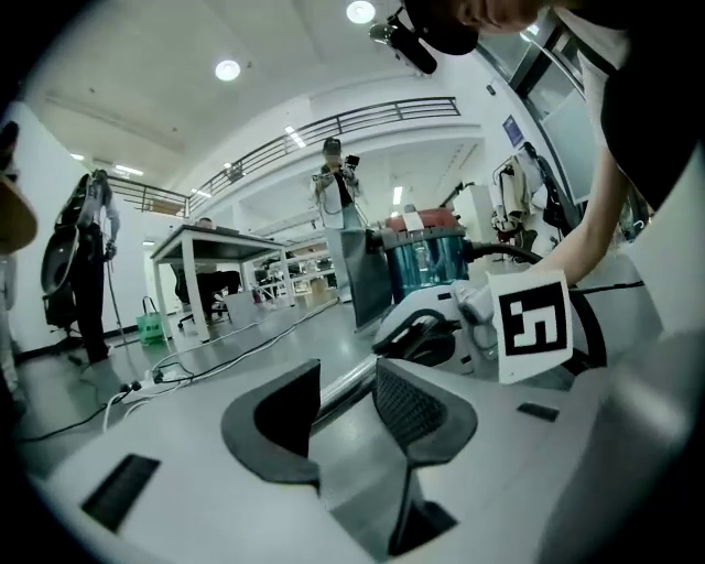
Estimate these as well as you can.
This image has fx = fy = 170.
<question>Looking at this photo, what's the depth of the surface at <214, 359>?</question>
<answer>Maybe 0.549 metres.</answer>
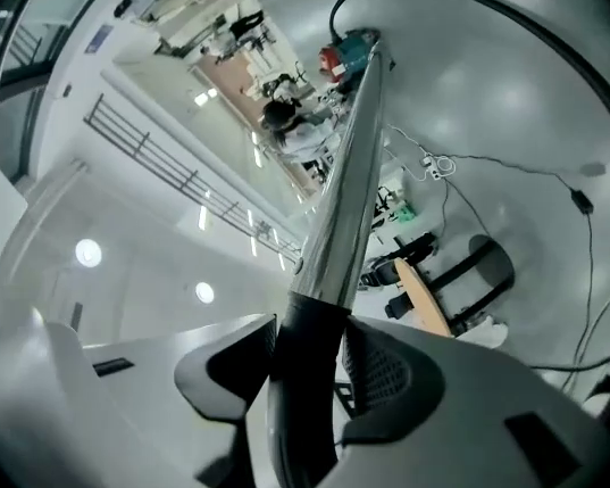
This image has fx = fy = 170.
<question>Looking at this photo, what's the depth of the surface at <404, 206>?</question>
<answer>Maybe 2.276 metres.</answer>
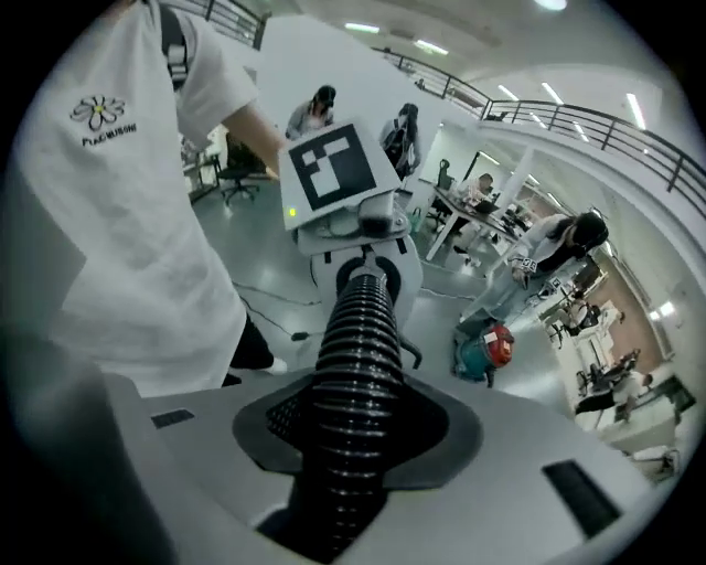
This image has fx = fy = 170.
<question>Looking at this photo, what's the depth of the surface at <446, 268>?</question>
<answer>Maybe 1.977 metres.</answer>
